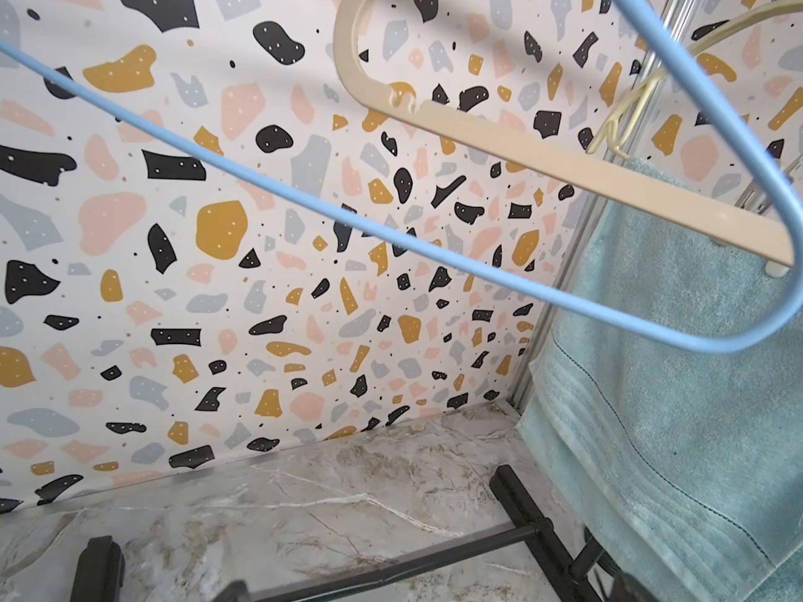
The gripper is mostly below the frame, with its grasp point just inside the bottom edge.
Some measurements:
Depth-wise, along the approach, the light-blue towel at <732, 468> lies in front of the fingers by 7.4 in.
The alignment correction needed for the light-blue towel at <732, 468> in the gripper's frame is 9.3 in to the right and 4.8 in down.
